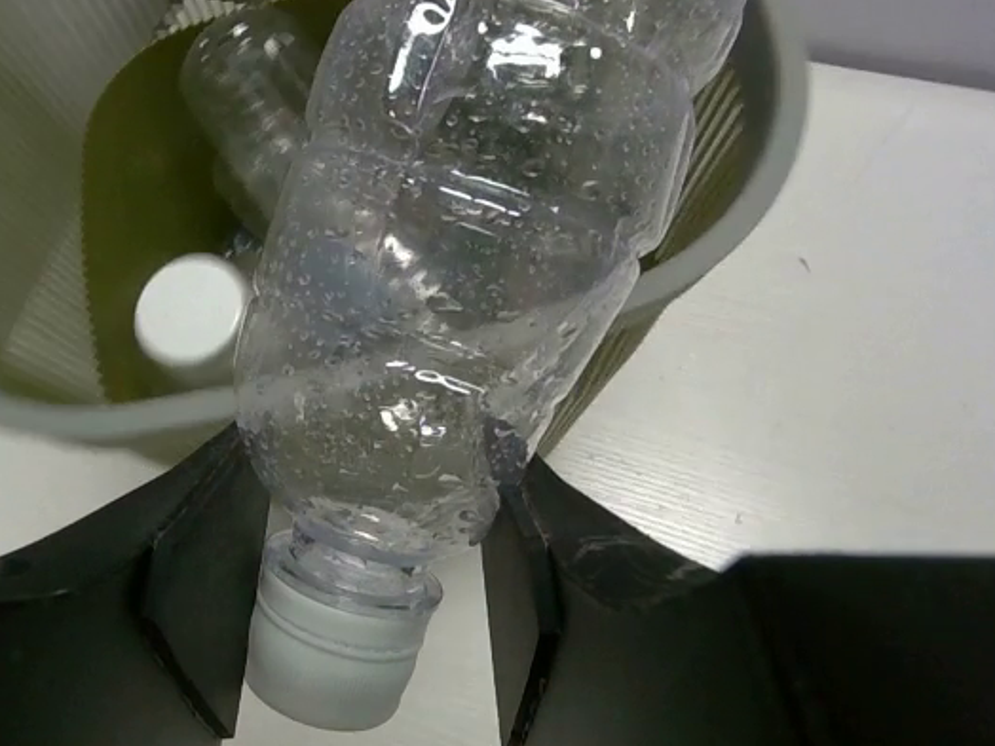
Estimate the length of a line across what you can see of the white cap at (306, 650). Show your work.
Physical size ≈ 2.5 cm
Edge pixels: (251, 635), (410, 680)
Size in pixels = sqrt((410 - 251)^2 + (680 - 635)^2) = 165 px
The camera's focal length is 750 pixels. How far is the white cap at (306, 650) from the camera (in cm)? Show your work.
Depth = focal length * physical size / size in pixels = 750 * 2.5 / 165 = 11.4 cm
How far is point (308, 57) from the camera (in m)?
0.350
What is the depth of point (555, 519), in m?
0.092
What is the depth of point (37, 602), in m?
0.054
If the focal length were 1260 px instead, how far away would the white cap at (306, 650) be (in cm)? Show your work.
Depth = focal length * physical size / size in pixels = 1260 * 2.5 / 165 = 19.1 cm
